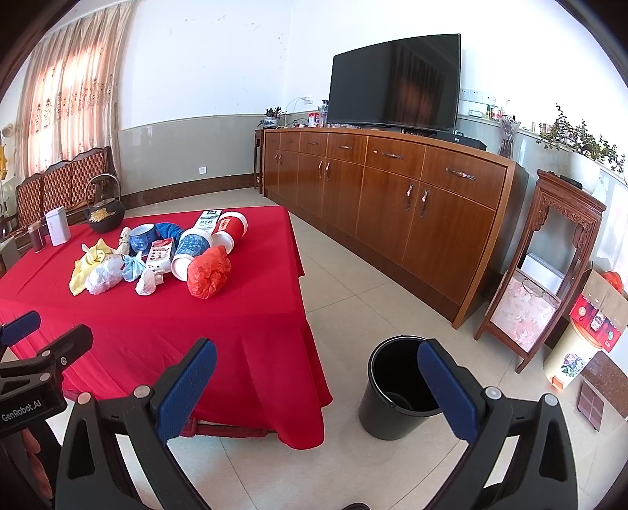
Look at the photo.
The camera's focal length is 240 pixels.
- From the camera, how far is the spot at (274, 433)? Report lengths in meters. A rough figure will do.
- 0.56 meters, roughly.
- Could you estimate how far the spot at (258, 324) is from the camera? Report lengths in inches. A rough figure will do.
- The depth is 13 inches.
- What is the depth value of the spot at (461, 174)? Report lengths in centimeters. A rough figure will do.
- About 79 centimeters.
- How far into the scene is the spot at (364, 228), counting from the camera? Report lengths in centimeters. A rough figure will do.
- The spot at (364, 228) sits about 137 centimeters away.
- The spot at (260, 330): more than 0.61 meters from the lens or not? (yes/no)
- No.
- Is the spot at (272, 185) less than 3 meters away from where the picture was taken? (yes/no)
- Yes.
